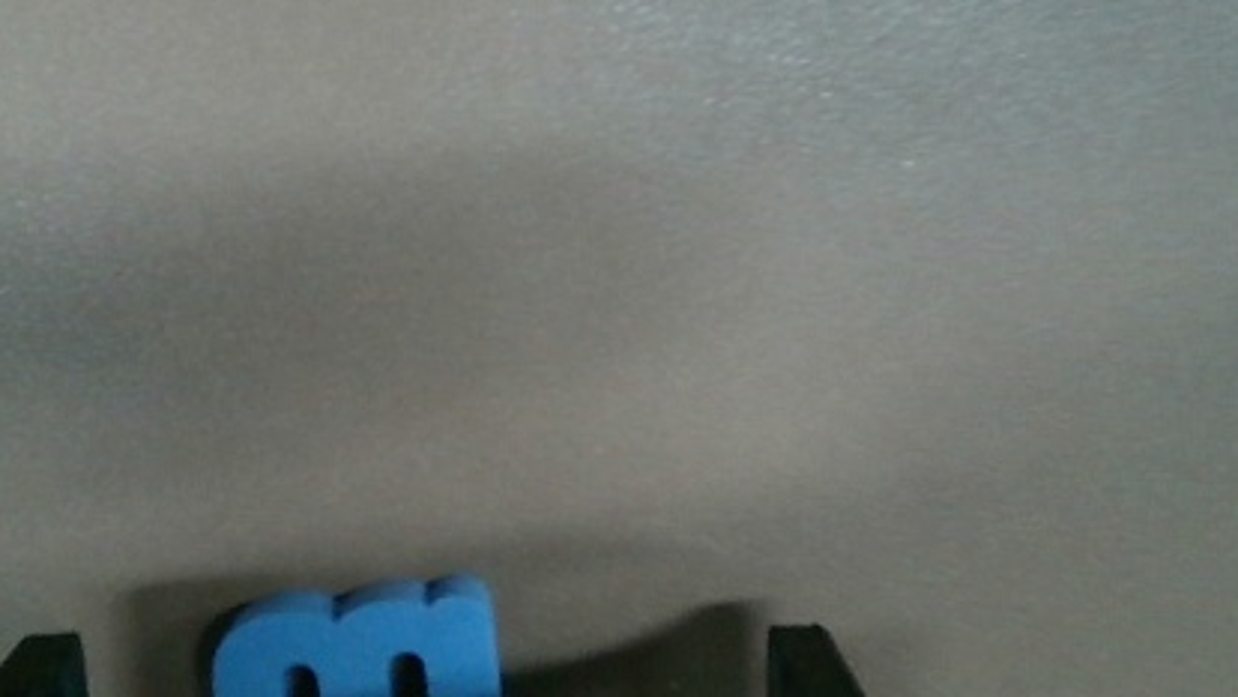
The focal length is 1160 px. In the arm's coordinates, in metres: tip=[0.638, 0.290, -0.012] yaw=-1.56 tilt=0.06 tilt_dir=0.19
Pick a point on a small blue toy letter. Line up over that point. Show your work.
Small blue toy letter: pixel (351, 638)
Where the gripper would land: (429, 644)
Offset right in the image: about -0.009 m
Offset up in the image: about 0.006 m
Image right, in the arm's axes = (cos(yaw), sin(yaw)) = (cos(-1.56), sin(-1.56)) = (0.011, -1.000)
Image up, in the arm's axes = (-sin(yaw), cos(yaw)) = (1.000, 0.011)
Move = offset right * image right + offset up * image up = -0.009 * (0.011, -1.000) + 0.006 * (1.000, 0.011) = (0.006, 0.009) m
Target = tip + move = (0.638, 0.290) + (0.006, 0.009) = (0.644, 0.299) m
Distance to move = sqrt(0.006^2 + 0.009^2) = 0.011 m
Already lined up (within 0.02 m)? 0.011 < 0.02, so yes
